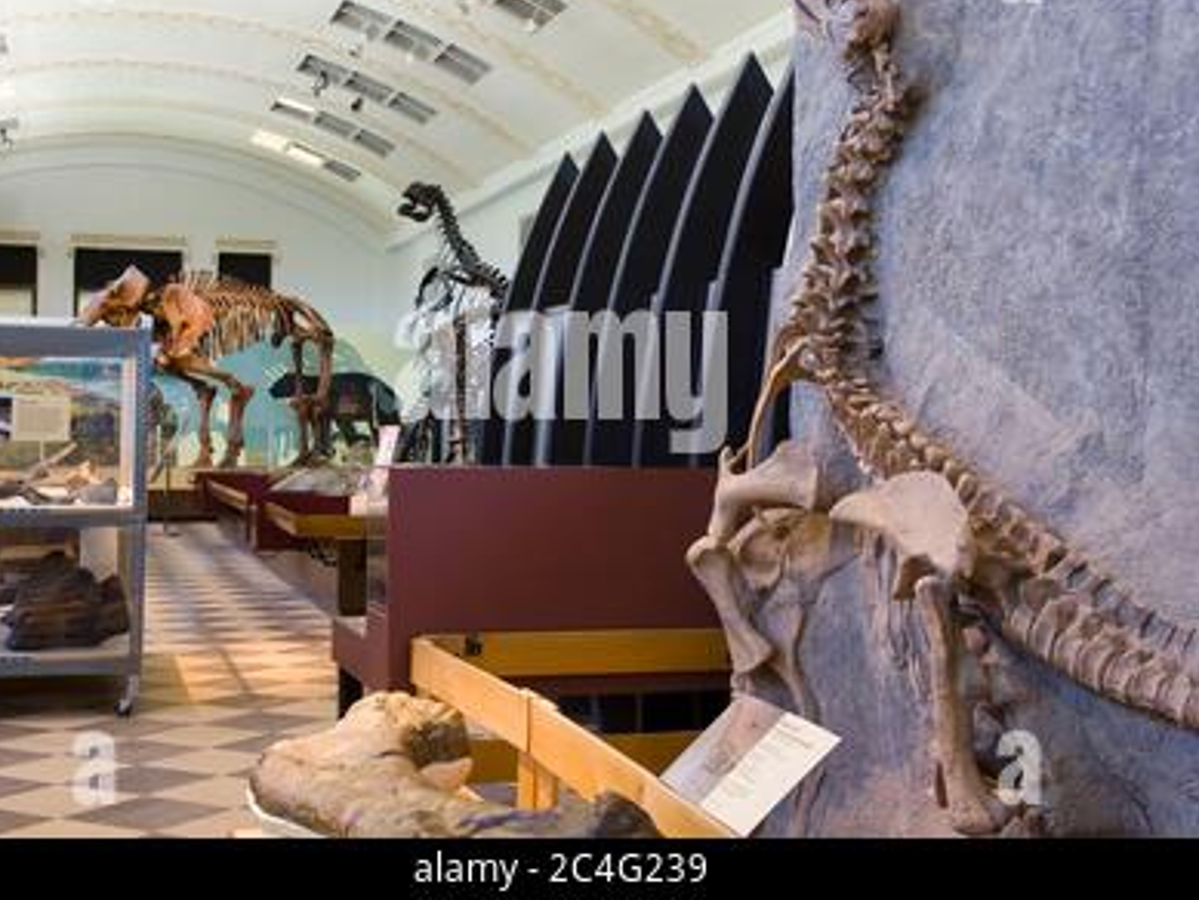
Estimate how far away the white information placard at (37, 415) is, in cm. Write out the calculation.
Edge pixels: (12, 418), (71, 418)
Physical size ≈ 25.6 cm
Size in pixels = 71 - 12 = 59 px
Focal length ≈ 1560 px
Depth = focal length · physical size / size in pixels = 1560 · 25.6 / 59 = 676.9 cm
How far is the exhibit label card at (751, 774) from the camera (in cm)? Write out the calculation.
Edge pixels: (793, 713), (701, 810)
Physical size ≈ 19.2 cm
Size in pixels = √((793 - 701)² + (810 - 713)²) = 134 px
Depth = focal length · physical size / size in pixels = 1560 · 19.2 / 134 = 223.5 cm
